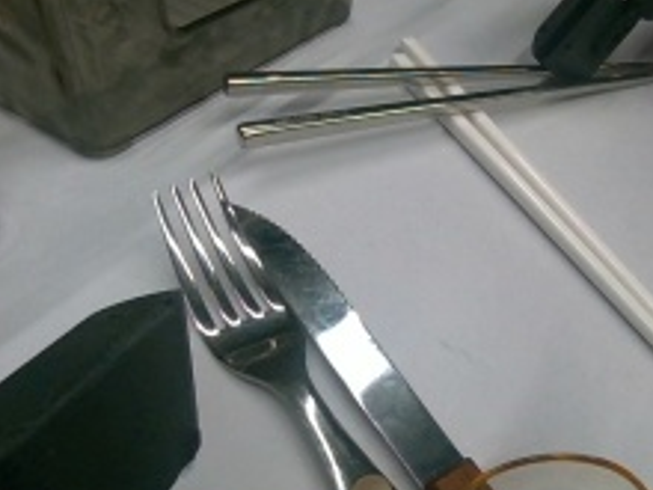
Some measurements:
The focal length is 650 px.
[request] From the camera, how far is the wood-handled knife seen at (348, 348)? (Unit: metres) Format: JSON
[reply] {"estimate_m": 0.169}
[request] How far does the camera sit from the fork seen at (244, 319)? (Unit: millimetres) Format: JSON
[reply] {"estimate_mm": 176}
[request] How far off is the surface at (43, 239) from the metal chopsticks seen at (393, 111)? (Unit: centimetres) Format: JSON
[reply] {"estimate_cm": 12.6}
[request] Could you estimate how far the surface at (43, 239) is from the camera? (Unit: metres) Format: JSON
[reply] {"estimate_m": 0.200}
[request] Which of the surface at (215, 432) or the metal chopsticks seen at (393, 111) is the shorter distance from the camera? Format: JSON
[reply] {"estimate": "surface at (215, 432)"}
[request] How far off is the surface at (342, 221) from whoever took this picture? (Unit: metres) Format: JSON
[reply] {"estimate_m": 0.212}
